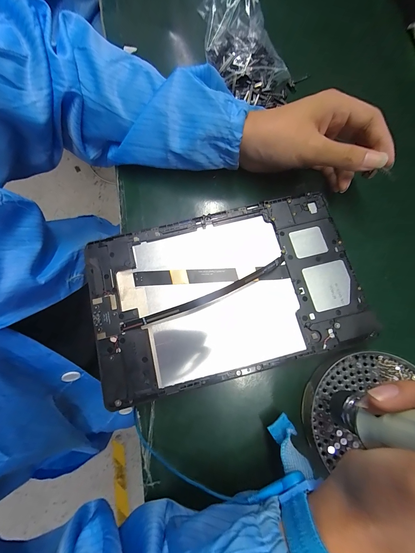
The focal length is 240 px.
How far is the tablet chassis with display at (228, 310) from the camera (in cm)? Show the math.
Edges: (94, 332), (350, 262)
True size ~ 23.4 cm
Apparent size = sqrt((350 - 94)**2 + (332 - 262)**2) = 265 px
Depth = focal length * true size / apparent size = 240 * 23.4 / 265 = 21.2 cm
